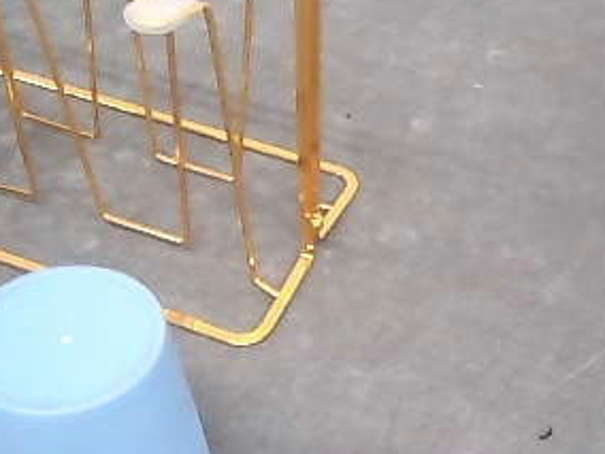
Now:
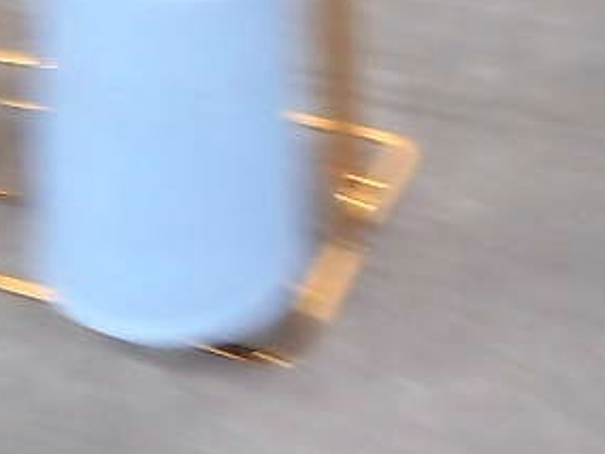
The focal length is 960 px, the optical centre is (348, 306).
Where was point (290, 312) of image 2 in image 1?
[255, 305]
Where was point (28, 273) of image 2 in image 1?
[41, 257]
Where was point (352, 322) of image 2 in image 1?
[302, 316]
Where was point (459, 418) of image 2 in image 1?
[384, 394]
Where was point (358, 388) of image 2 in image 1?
[308, 367]
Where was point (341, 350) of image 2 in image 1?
[295, 337]
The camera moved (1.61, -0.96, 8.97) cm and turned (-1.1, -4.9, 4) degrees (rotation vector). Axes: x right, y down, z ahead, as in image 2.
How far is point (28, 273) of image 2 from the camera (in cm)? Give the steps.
In image 1: (41, 257)
Lens distortion: small
With the camera's turn undone = (41, 257) rotated by (1.1, 4.9, -4) degrees = (126, 258)
Parallax in x = 126 − 28 = 98 px
Pixels from centre = 126 − 348 = -222 px
Depth = (focal length × move right − pixels from centre × move ahead) ÷ parallax = (960 × 1.61 − (-222) × 8.97) ÷ 98 = (1545.6 − (-1991.34)) ÷ 98 = 3536.94 ÷ 98 = 36.1 cm
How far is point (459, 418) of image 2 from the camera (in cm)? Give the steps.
In image 1: (384, 394)
Lens distortion: small
With the camera's turn undone = (384, 394) rotated by (1.1, 4.9, -4) degrees = (472, 370)
Parallax in y = 370 − 418 = -48 px
Pixels from centre = 370 − 306 = 64 px
Depth = (focal length × move down − pixels from centre × move ahead) ÷ parallax = (960 × (-0.96) − 64 × 8.97) ÷ (-48) = (-921.6 − 574.08) ÷ (-48) = -1495.68 ÷ (-48) = 31.2 cm
